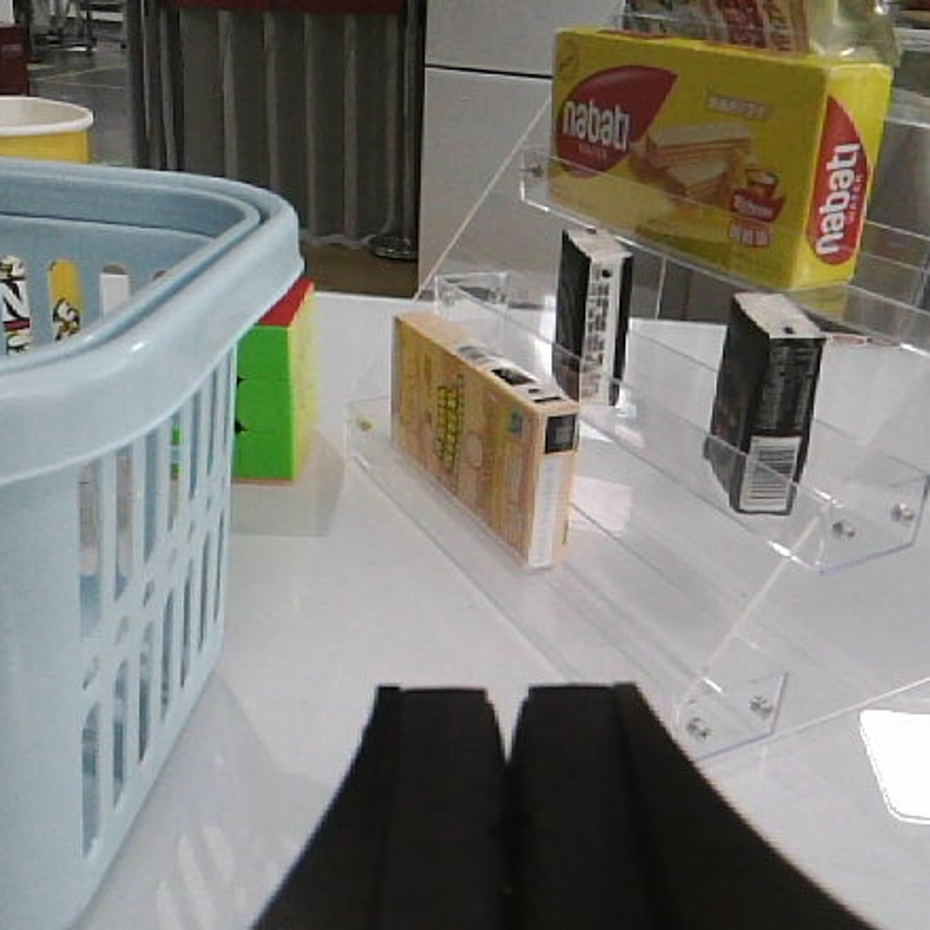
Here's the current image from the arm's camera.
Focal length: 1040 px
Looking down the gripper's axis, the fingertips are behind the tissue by 27.1 cm.
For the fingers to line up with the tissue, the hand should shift 9.5 cm to the right.
